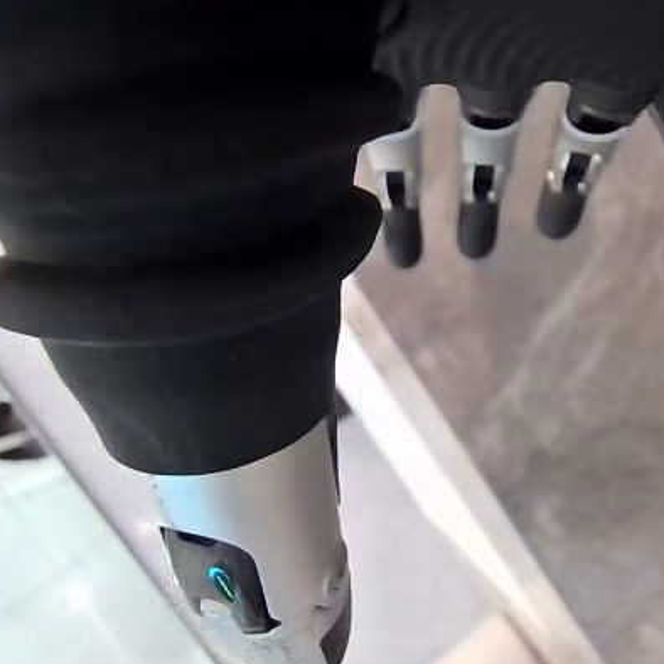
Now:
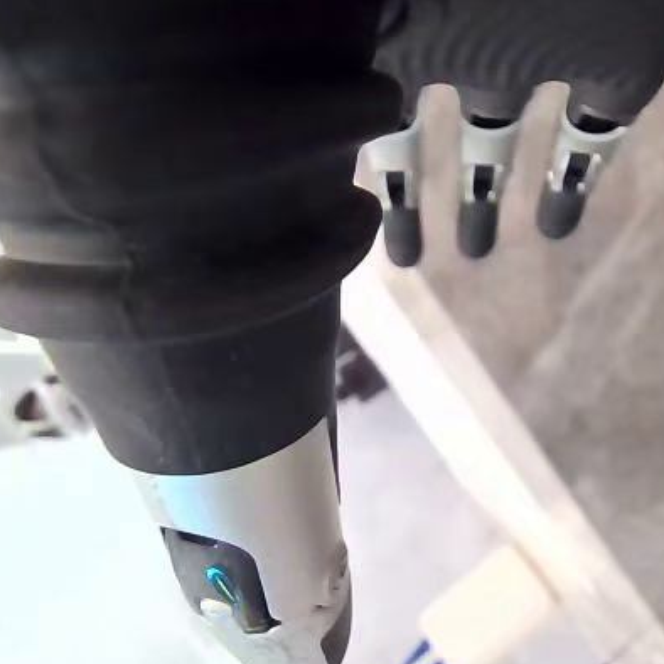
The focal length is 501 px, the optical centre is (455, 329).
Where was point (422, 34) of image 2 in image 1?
on the gripper
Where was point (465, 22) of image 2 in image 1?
on the gripper
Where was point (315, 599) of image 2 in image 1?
on the gripper
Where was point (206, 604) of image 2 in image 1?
on the gripper
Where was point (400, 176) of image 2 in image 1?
on the gripper
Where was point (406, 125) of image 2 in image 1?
on the gripper
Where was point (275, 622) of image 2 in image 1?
on the gripper
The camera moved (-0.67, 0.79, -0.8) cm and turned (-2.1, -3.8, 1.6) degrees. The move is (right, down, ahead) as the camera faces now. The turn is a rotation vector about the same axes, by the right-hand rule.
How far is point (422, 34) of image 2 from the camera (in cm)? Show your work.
Match in image 1: it moves with the camera, so can't triangulate
Depth ≈ 7.7 cm
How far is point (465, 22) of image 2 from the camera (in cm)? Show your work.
Match in image 1: it moves with the camera, so can't triangulate
Depth ≈ 7.7 cm
